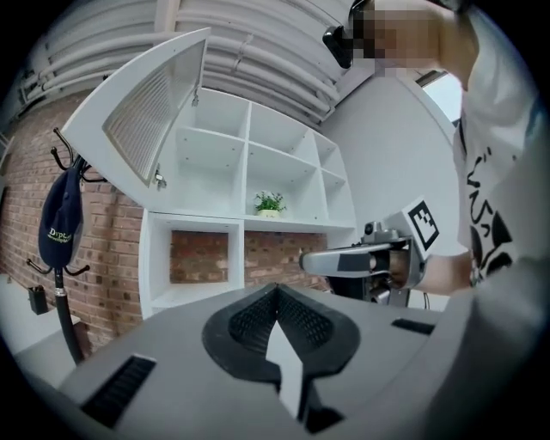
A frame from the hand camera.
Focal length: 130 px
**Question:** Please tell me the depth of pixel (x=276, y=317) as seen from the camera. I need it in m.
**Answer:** around 0.100 m

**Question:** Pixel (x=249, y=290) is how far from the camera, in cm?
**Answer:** around 9.5 cm

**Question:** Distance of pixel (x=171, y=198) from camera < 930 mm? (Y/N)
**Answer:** Y

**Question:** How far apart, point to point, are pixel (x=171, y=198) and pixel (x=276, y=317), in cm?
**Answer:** around 56.0 cm

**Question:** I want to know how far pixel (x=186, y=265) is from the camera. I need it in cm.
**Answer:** around 53.3 cm

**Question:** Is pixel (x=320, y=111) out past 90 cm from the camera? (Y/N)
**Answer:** Y

